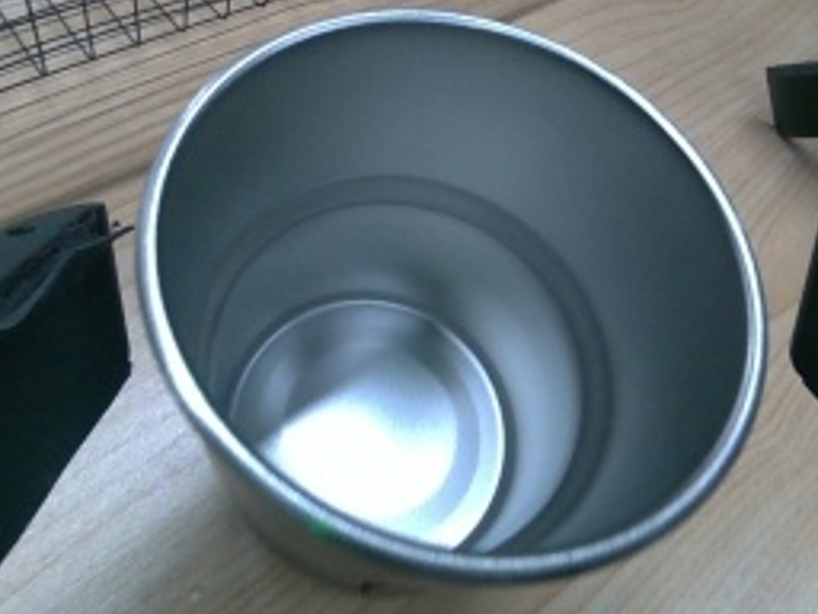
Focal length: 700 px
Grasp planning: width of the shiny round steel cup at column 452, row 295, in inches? ~2.9in
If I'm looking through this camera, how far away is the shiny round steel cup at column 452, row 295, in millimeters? ~150mm
